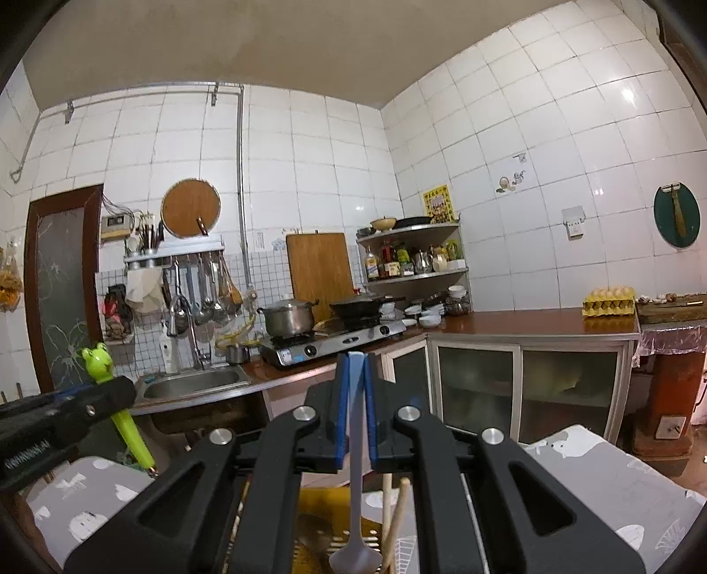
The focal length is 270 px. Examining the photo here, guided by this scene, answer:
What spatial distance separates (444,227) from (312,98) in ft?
4.95

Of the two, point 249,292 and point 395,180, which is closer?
point 249,292

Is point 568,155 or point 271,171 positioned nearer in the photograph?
point 568,155

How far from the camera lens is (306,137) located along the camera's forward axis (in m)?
1.79

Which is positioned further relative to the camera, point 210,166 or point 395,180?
point 395,180

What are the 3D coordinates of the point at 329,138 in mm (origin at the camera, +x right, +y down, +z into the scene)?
(-194, -1190, 1898)

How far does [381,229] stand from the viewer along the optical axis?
181.9 centimetres

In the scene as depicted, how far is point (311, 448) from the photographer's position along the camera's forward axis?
0.07m

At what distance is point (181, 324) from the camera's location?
1.17 meters

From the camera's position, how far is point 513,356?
3.344 ft

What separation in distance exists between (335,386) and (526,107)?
193.3cm

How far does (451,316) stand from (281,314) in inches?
45.21

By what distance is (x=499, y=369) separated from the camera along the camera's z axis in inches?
43.22

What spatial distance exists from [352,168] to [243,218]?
974mm

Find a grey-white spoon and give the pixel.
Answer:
[356, 508]

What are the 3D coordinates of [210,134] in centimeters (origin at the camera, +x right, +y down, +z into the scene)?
(-94.3, -101.9, 138.6)

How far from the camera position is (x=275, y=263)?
160.1 cm

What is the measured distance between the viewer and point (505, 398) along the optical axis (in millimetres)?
1088
